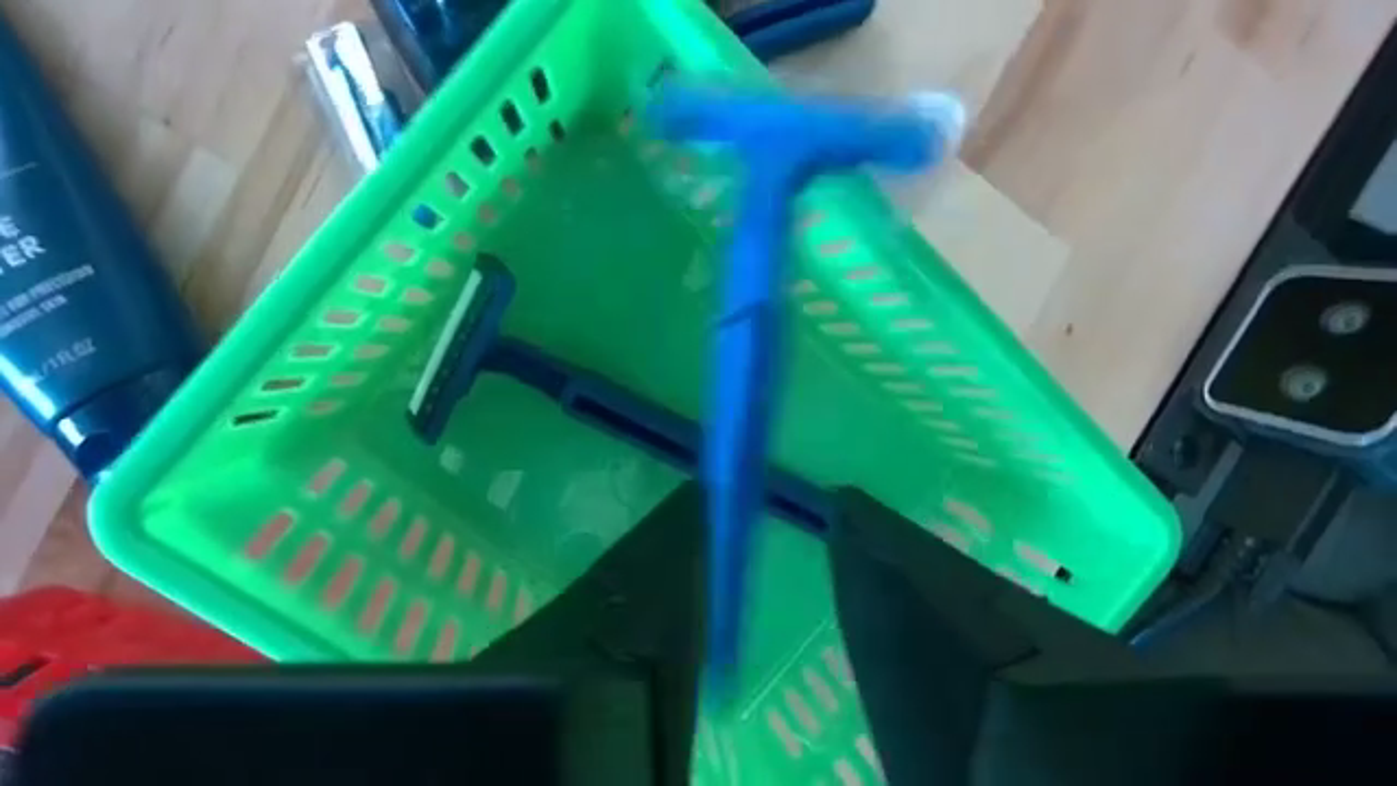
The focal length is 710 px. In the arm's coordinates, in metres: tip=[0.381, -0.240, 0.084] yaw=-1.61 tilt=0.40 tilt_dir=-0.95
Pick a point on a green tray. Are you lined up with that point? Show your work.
Green tray: at (328, 446)
Going straight down, the gripper lands at: (661, 452)
Offset right in the image ≈ -0.072 m
Offset up in the image ≈ 0.006 m
Image right, in the arm's axes = (cos(yaw), sin(yaw)) = (cos(-1.61), sin(-1.61)) = (-0.039, -0.999)
Image up, in the arm's axes = (-sin(yaw), cos(yaw)) = (0.999, -0.039)
Move = offset right · image right + offset up · image up = -0.072 · (-0.039, -0.999) + 0.006 · (0.999, -0.039) = (0.009, 0.072) m
Goal = tip + move = (0.381, -0.240) + (0.009, 0.072) = (0.390, -0.168) m
Length of the move = √(0.009² + 0.072²) = 0.073 m
Lined up (within 0.02 m)? 0.073 ≥ 0.02, so no
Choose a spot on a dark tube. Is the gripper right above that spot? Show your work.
Dark tube: at (53, 241)
Going straight down, the gripper lands at: (661, 452)
Offset right in the image ≈ -0.112 m
Offset up in the image ≈ 0.046 m
Image right, in the arm's axes = (cos(yaw), sin(yaw)) = (cos(-1.61), sin(-1.61)) = (-0.039, -0.999)
Image up, in the arm's axes = (-sin(yaw), cos(yaw)) = (0.999, -0.039)
Move = offset right · image right + offset up · image up = -0.112 · (-0.039, -0.999) + 0.046 · (0.999, -0.039) = (0.050, 0.110) m
Goal = tip + move = (0.381, -0.240) + (0.050, 0.110) = (0.431, -0.130) m
Length of the move = √(0.050² + 0.110²) = 0.121 m
Lined up (within 0.02 m)? 0.121 ≥ 0.02, so no
